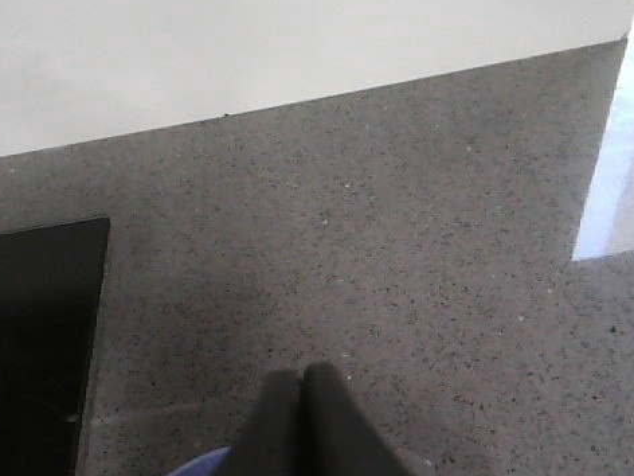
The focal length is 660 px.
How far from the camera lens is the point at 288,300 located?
478 mm

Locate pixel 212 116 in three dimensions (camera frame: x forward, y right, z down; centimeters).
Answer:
(61.4, -9.8, -11.4)

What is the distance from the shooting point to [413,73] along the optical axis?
597mm

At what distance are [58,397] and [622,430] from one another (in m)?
0.362

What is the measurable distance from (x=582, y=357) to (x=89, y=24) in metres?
0.442

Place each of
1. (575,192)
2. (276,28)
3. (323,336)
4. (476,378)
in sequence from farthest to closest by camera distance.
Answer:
(276,28) > (575,192) > (323,336) > (476,378)

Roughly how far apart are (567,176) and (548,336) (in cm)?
14.2

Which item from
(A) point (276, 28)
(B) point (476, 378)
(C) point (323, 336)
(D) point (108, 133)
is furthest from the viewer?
(D) point (108, 133)

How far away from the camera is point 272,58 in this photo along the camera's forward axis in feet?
1.871

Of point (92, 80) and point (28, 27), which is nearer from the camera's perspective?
point (28, 27)

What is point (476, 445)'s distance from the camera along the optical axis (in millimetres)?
395

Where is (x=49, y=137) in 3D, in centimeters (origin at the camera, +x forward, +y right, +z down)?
(61.7, -25.2, -9.4)

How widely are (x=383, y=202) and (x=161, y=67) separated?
227 mm

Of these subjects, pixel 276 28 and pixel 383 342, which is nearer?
pixel 383 342

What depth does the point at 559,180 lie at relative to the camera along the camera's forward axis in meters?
0.508

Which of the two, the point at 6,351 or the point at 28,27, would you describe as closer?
the point at 6,351

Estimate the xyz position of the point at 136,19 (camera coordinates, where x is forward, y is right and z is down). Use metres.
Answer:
(0.531, -0.146, -0.176)

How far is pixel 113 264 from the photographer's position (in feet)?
1.725

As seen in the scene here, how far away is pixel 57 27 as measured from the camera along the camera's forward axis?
530mm

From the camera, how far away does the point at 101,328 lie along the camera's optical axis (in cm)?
48.9

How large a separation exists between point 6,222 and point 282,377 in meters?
0.534

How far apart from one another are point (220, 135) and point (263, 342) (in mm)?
222

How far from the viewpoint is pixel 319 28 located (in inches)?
21.73
